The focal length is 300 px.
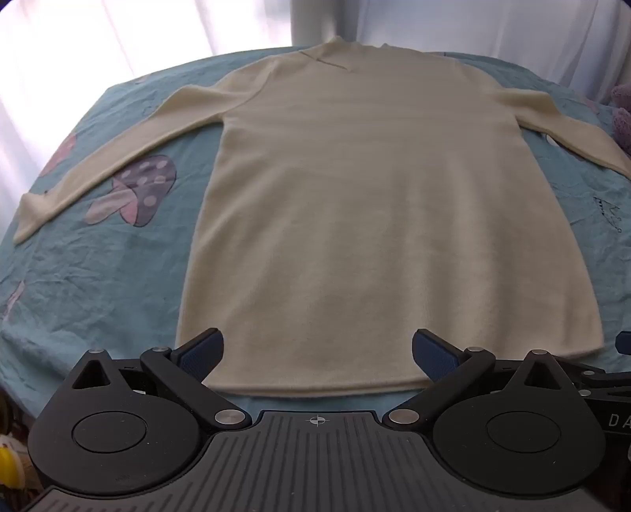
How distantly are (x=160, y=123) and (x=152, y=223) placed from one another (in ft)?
0.671

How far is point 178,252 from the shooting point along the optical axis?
0.272 metres

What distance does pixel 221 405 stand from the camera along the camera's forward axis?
0.212 feet

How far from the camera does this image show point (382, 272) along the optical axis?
23.1cm

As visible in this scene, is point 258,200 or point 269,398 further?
point 258,200

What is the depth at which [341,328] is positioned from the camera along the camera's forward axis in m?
0.211

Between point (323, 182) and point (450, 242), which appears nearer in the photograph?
point (450, 242)

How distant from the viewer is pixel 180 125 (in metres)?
0.367

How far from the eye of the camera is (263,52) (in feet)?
1.565

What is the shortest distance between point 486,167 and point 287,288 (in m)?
0.253

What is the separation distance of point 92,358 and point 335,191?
0.802 feet

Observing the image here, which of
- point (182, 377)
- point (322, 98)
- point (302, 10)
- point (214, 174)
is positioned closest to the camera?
point (182, 377)

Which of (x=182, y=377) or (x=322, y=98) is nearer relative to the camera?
(x=182, y=377)

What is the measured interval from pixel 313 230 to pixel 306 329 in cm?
8.8

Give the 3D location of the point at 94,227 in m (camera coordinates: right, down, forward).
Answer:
(-0.288, -0.042, 0.306)

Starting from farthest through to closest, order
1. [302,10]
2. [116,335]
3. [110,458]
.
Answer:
[302,10] → [116,335] → [110,458]

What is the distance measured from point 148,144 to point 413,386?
43.2 centimetres

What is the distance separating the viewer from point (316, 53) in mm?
437

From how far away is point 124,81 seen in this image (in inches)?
22.30

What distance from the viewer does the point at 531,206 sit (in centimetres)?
25.0

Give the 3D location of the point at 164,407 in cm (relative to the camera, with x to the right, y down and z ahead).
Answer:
(-3.7, 3.6, 5.9)

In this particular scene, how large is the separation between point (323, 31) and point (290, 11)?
0.291ft

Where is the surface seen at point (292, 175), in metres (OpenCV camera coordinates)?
(-0.023, -0.084, 0.290)
